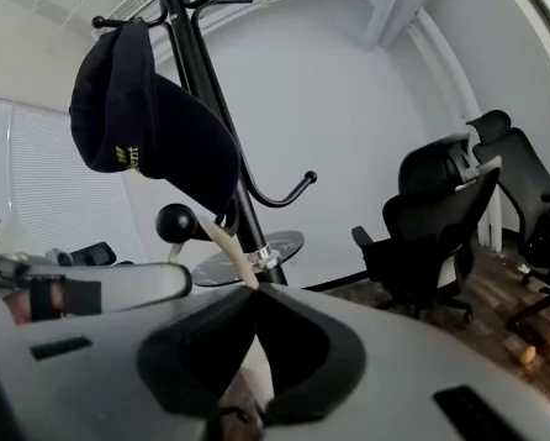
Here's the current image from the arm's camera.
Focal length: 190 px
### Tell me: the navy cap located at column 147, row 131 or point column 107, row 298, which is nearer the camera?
Point column 107, row 298

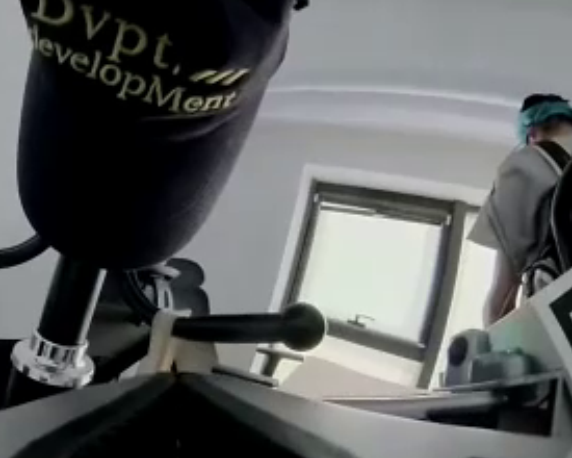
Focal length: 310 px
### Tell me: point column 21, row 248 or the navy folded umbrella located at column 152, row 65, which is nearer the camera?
The navy folded umbrella located at column 152, row 65

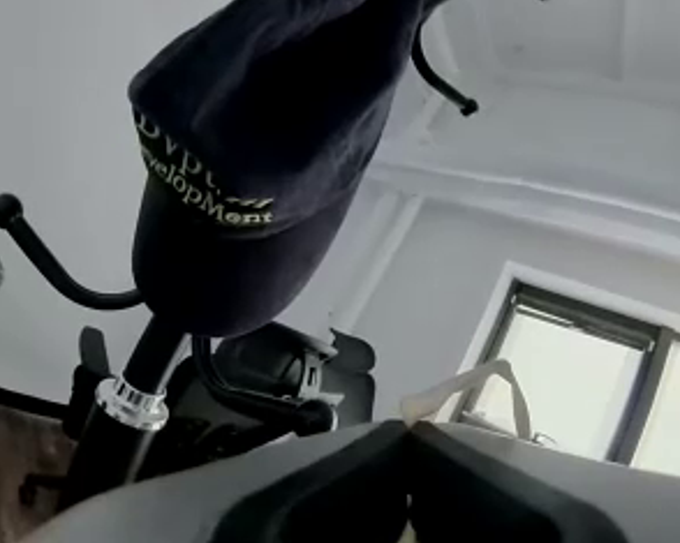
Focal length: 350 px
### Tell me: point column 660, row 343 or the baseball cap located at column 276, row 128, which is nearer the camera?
The baseball cap located at column 276, row 128

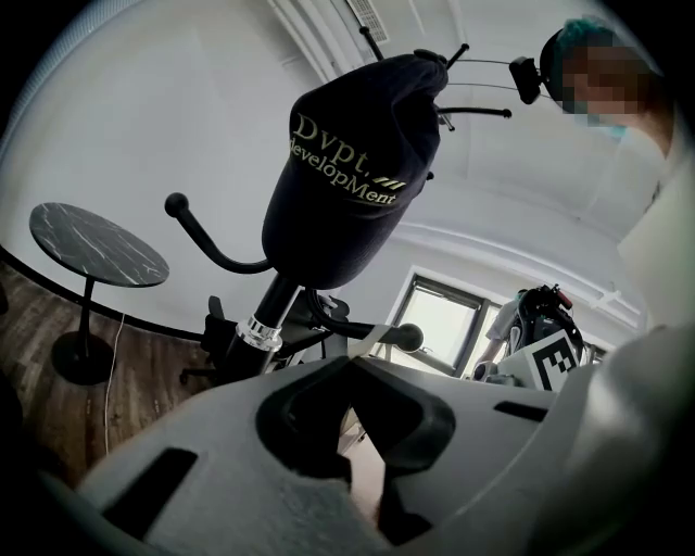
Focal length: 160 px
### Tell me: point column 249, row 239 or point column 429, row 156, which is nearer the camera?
Point column 429, row 156

